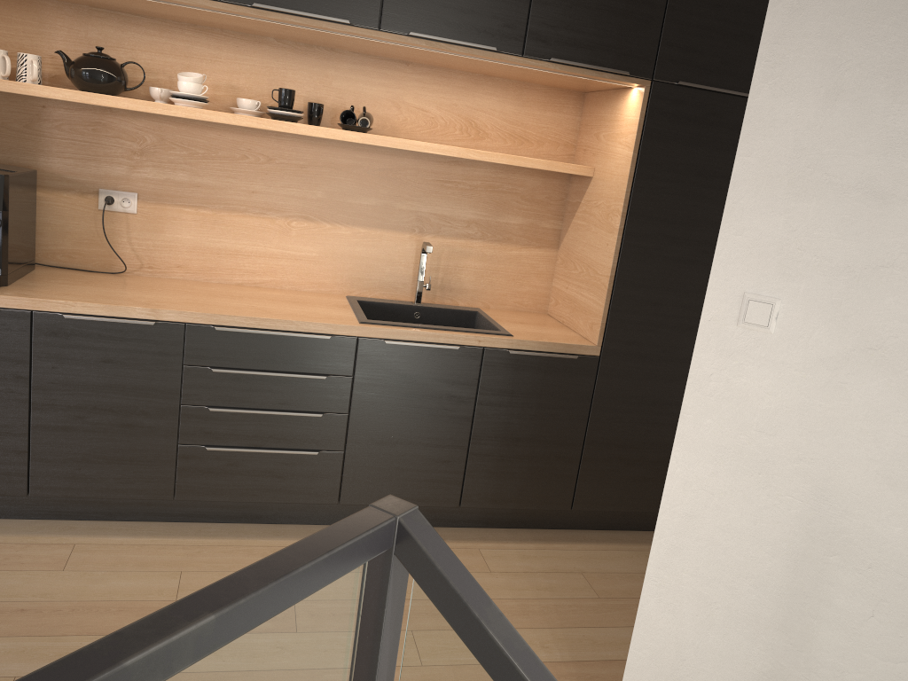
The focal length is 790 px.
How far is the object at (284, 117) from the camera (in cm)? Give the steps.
Opposite edges: (268, 115), (303, 117)
Actual span: about 13.9 cm
Span in pixels = sqrt((303 - 268)^2 + (117 - 115)^2) = 35 px
Distance from the camera = focal length * actual span / span in pixels = 790 * 13.9 / 35 = 313.7 cm
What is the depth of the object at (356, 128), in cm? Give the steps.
Opposite edges: (338, 124), (371, 129)
Actual span: about 13.7 cm
Span in pixels = sqrt((371 - 338)^2 + (129 - 124)^2) = 33 px
Distance from the camera = focal length * actual span / span in pixels = 790 * 13.7 / 33 = 328.0 cm
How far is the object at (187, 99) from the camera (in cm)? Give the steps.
Opposite edges: (169, 98), (208, 101)
Actual span: about 14.9 cm
Span in pixels = sqrt((208 - 169)^2 + (101 - 98)^2) = 39 px
Distance from the camera = focal length * actual span / span in pixels = 790 * 14.9 / 39 = 301.8 cm
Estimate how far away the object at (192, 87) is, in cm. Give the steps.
Opposite edges: (177, 84), (207, 89)
Actual span: about 11.4 cm
Span in pixels = sqrt((207 - 177)^2 + (89 - 84)^2) = 30 px
Distance from the camera = focal length * actual span / span in pixels = 790 * 11.4 / 30 = 300.2 cm
